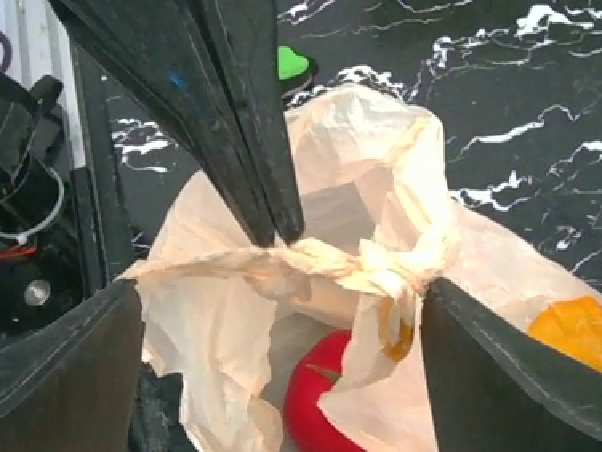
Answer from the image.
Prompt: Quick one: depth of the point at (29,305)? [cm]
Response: 50.4 centimeters

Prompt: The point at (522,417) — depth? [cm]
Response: 8.7 centimeters

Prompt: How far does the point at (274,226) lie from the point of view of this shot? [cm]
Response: 15.8 centimeters

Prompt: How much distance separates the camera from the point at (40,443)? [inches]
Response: 3.5 inches

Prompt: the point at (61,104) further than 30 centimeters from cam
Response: yep

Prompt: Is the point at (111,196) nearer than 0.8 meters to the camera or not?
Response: yep

